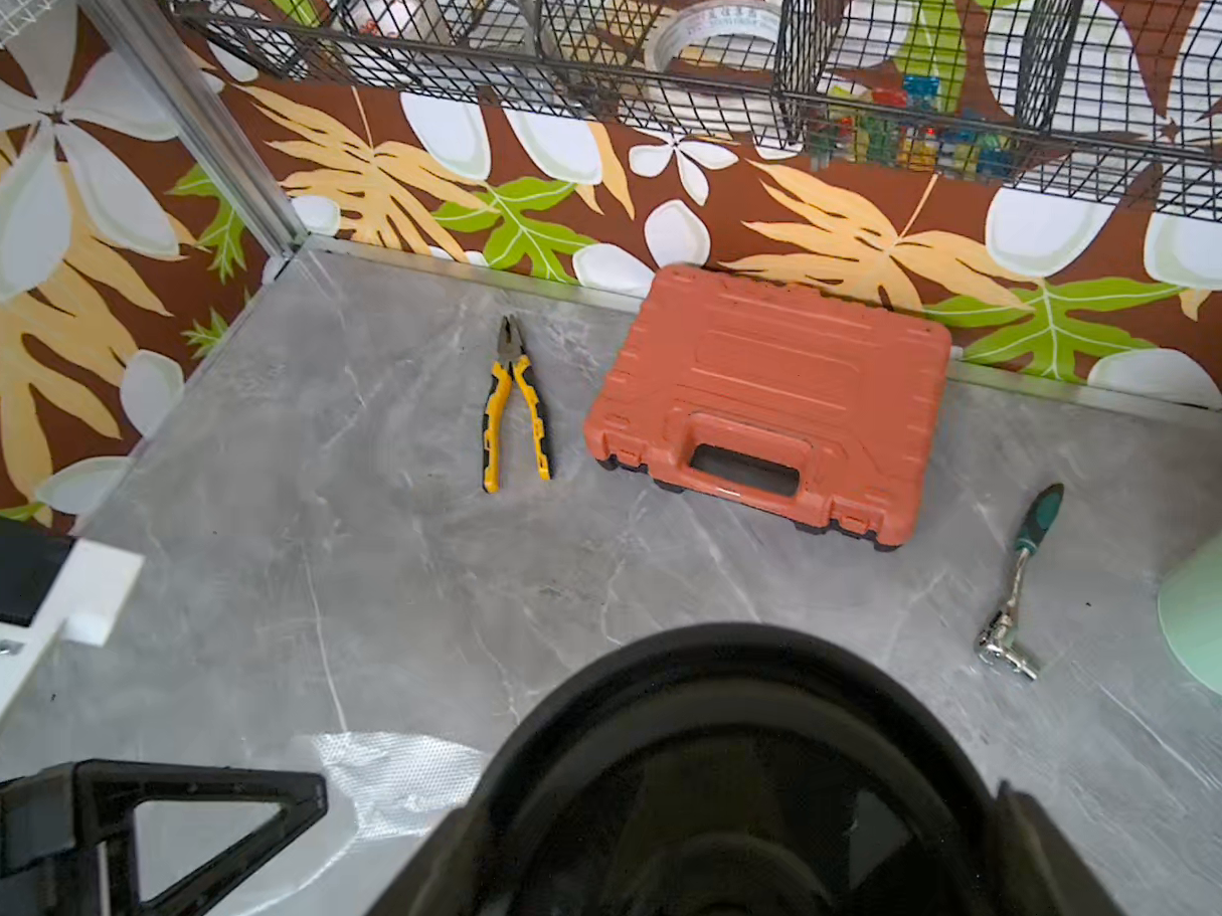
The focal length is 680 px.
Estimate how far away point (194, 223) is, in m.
0.689
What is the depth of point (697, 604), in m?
0.522
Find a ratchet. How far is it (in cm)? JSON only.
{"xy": [1019, 581], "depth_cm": 49.7}
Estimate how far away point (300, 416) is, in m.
0.633
